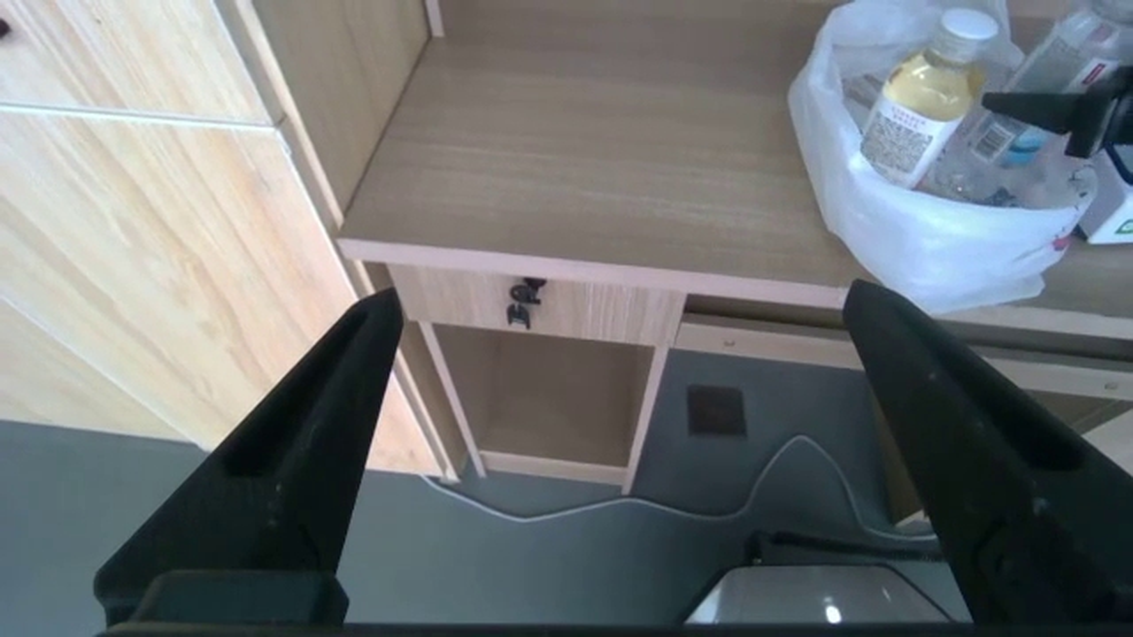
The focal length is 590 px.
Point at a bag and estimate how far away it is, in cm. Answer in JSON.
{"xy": [962, 255], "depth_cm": 38.8}
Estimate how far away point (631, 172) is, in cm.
53.5
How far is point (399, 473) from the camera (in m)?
1.076
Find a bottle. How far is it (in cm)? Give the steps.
Location: (933, 85)
Edges: (896, 69), (964, 114)
Apparent size = sqrt((964 - 896)^2 + (114 - 69)^2) = 82 px
Actual size: about 5.6 cm
Distance = focal length * actual size / apparent size = 590 * 5.6 / 82 = 40.3 cm
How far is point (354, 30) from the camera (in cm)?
49.2
